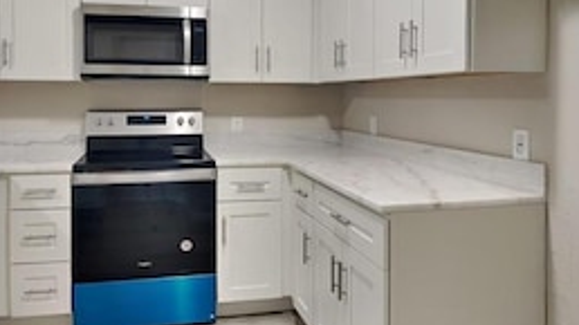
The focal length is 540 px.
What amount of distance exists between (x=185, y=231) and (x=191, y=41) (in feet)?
3.52

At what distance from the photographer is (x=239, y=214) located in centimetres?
301

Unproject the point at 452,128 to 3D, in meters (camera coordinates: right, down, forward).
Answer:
(0.71, -0.16, 2.55)

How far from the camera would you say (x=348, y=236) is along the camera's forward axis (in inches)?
86.4

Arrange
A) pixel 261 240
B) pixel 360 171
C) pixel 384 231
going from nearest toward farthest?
pixel 384 231, pixel 360 171, pixel 261 240

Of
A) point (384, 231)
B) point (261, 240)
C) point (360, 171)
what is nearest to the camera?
point (384, 231)

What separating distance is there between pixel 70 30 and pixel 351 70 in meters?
1.58

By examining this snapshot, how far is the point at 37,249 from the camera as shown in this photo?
272cm

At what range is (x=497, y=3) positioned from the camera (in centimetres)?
193

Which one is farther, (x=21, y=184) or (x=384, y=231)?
(x=21, y=184)

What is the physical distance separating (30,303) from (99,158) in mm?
864

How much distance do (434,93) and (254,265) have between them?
1321 mm

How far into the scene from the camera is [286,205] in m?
3.08

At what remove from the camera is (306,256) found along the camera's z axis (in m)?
2.79

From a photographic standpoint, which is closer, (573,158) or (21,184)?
(573,158)

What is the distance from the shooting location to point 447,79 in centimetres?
257

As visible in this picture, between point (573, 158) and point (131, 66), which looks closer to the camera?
point (573, 158)

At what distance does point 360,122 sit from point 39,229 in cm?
201

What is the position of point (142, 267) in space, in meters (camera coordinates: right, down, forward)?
(-0.79, 0.55, 2.83)

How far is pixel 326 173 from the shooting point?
2496 millimetres

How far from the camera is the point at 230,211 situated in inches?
118

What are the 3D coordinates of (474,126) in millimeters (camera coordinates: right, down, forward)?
(758, -159, 2390)

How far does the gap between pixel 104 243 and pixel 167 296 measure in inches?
17.4
